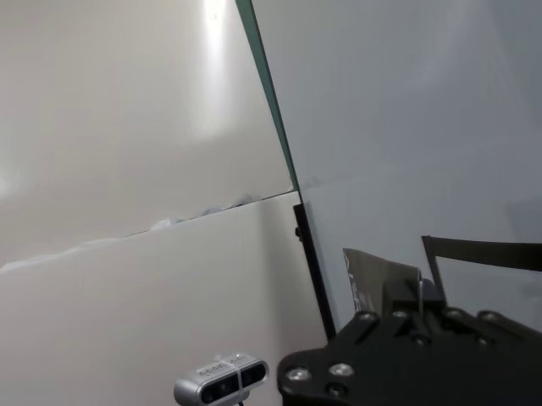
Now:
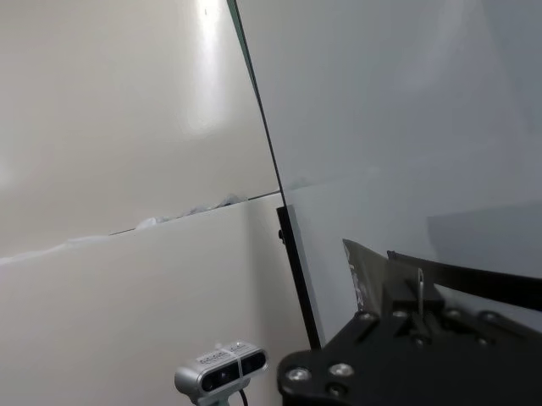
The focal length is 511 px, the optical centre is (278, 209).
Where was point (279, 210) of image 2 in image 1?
[295, 207]
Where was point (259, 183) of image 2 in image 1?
[271, 183]
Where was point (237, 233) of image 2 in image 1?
[251, 233]
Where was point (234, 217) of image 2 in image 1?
[248, 217]
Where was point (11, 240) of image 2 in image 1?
[26, 245]
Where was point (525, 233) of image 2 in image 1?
out of view
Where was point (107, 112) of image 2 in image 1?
[118, 116]
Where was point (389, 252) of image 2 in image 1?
[423, 237]
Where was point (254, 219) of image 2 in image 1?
[268, 218]
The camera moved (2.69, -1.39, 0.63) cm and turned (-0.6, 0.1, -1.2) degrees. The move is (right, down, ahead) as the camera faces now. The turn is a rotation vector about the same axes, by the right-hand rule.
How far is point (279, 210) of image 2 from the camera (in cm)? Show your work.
Same point in image 1: (295, 207)
Lens distortion: small
Corrected for the turn = (295, 207) rotated by (0.6, -0.1, 1.2) degrees = (294, 202)
Parallax in x = 294 − 279 = 15 px
Pixels from centre = 294 − 278 = 16 px
Depth = (focal length × move right − pixels from centre × move ahead) / parallax = (511 × 2.69 − 16 × 0.63) / 15 = (1374.59 − 10.08) / 15 = 1364.51 / 15 = 91.0 cm
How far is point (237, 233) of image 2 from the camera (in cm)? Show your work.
Same point in image 1: (251, 233)
Lens distortion: small
Corrected for the turn = (251, 233) rotated by (0.6, -0.1, 1.2) degrees = (250, 227)
Parallax in x = 250 − 237 = 13 px
Pixels from centre = 250 − 278 = -28 px
Depth = (focal length × move right − pixels from centre × move ahead) / parallax = (511 × 2.69 − (-28) × 0.63) / 13 = (1374.59 − (-17.64)) / 13 = 1392.23 / 13 = 107.1 cm
